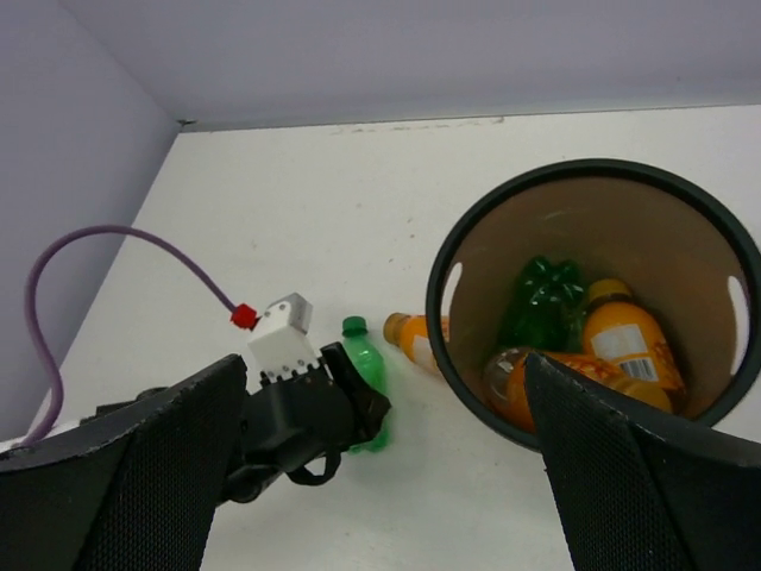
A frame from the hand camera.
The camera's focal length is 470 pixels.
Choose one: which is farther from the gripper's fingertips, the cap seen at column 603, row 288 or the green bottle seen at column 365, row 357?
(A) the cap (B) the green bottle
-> (B)
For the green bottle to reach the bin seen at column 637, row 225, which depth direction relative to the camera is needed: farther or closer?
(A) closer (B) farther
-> (A)
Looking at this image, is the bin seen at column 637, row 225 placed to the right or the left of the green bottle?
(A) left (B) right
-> (B)
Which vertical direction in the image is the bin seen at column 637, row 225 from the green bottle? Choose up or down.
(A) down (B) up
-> (B)
